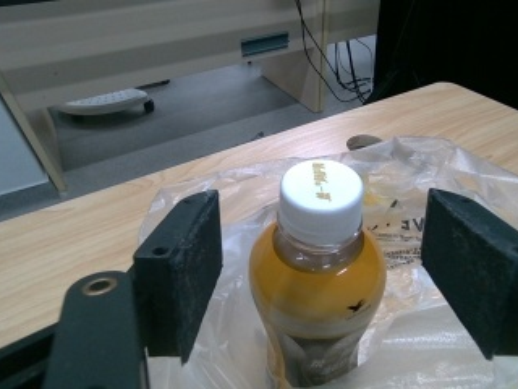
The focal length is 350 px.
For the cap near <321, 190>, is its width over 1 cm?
Yes
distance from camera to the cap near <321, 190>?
About 12.0 cm
